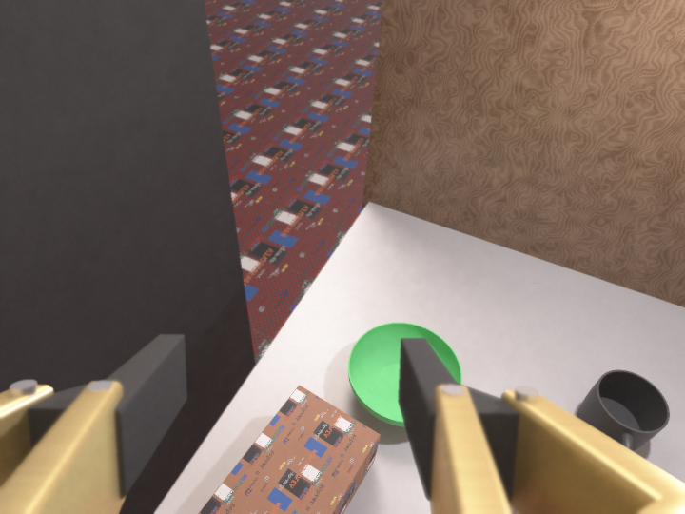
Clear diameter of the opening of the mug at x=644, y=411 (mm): 71 millimeters
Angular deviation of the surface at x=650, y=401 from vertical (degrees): 1 degree
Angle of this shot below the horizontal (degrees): 46 degrees
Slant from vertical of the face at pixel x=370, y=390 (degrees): 64 degrees
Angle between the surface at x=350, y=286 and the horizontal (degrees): 0 degrees
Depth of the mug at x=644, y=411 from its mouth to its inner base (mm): 57 millimeters
